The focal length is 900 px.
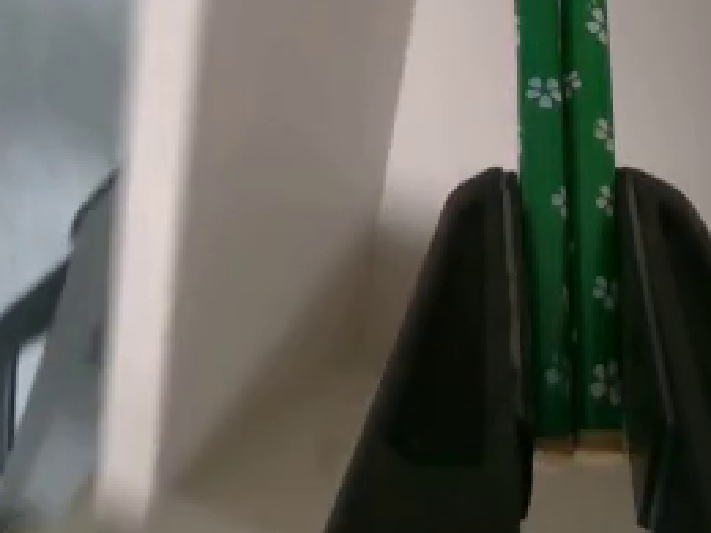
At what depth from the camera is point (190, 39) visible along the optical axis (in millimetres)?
235

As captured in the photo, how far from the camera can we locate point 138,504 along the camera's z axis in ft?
0.93

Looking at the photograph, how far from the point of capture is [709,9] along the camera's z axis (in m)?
0.30

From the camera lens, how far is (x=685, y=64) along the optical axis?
30.5cm

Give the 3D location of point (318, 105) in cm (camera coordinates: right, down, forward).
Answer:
(-1.1, -5.3, 29.7)

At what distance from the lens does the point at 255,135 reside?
27.1cm

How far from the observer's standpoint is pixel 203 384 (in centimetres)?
29.2

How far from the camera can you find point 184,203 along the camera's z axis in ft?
0.83

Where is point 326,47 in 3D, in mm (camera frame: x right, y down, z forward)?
(-8, -71, 290)

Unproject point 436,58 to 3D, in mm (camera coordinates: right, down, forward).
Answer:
(32, -80, 341)

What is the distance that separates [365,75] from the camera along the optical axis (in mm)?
320

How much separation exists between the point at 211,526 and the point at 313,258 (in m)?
0.10

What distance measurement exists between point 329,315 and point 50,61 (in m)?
0.67

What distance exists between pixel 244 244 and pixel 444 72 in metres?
0.11

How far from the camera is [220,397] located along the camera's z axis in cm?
30.1

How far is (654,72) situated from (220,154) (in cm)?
15.9
